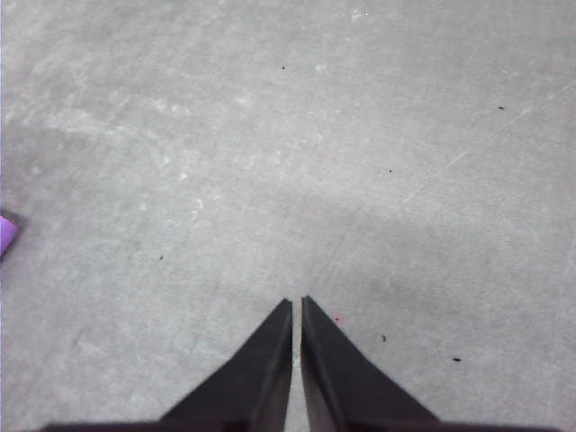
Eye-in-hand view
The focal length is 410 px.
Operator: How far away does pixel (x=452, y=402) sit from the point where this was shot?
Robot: 28.4cm.
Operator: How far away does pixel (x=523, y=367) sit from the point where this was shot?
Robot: 29.1cm.
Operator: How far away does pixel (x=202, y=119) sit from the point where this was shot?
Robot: 41.9cm.
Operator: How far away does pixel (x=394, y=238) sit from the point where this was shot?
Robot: 34.3cm.
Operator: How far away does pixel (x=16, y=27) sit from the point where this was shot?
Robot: 51.0cm.
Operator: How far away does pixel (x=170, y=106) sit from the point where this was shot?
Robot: 43.0cm.
